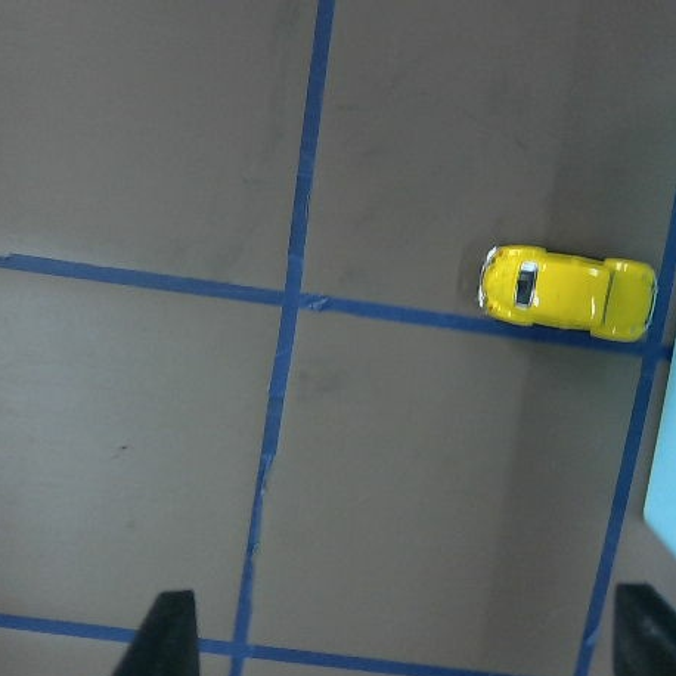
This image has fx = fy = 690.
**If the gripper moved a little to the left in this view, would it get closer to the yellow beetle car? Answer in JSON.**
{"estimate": "no"}

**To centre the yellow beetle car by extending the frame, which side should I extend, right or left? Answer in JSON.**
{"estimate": "right"}

